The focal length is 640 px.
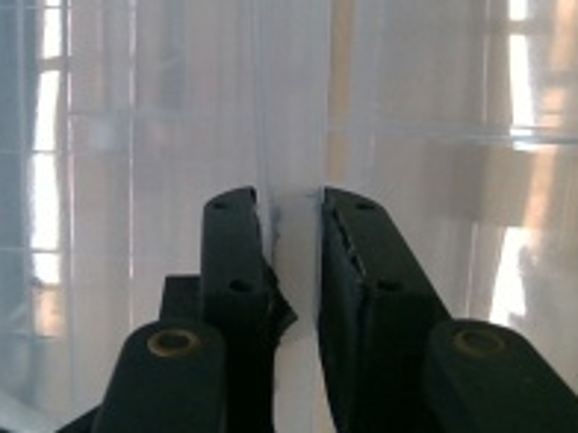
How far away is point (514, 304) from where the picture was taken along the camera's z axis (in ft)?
0.895

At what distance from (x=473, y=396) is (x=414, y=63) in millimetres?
226

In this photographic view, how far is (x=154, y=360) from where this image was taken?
0.070m

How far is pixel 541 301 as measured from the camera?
10.57 inches

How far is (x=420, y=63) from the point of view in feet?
0.894

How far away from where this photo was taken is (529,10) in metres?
0.250

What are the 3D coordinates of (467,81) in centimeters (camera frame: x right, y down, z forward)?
(7.1, -5.5, 26.5)

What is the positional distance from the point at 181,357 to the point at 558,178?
0.221 meters

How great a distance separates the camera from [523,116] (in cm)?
25.8

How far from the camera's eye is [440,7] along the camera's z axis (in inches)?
10.44

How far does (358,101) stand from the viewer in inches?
11.32

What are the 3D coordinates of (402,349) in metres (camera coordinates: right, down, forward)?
(0.014, 0.017, 0.082)

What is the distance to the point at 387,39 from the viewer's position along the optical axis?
278 millimetres

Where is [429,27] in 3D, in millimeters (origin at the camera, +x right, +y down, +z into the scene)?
(56, -78, 268)
